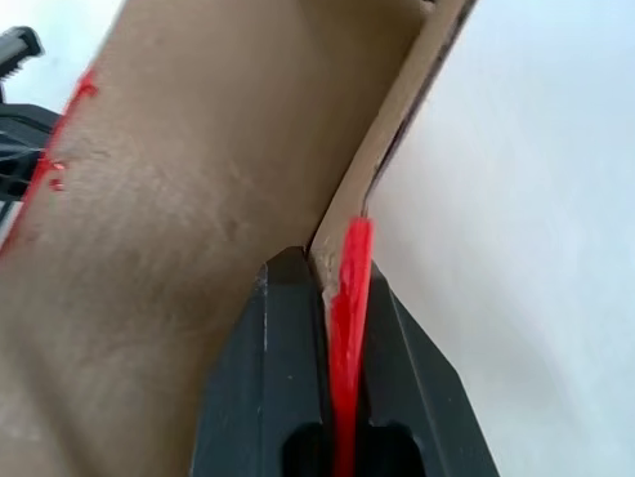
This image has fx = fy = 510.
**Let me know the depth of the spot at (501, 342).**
14.8 cm

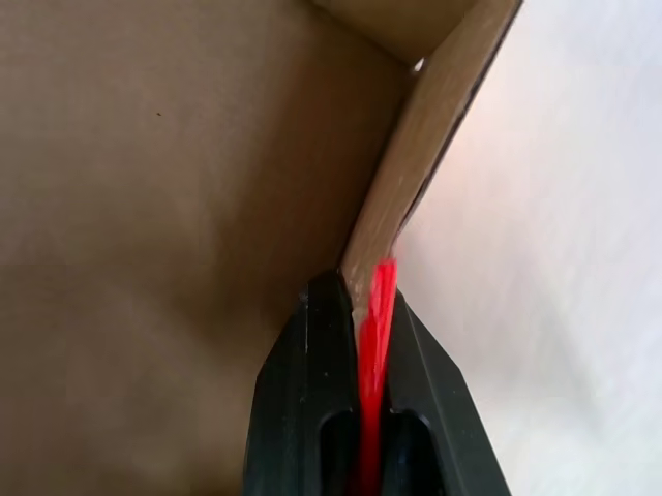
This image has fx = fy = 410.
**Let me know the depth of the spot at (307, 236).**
10.1 cm

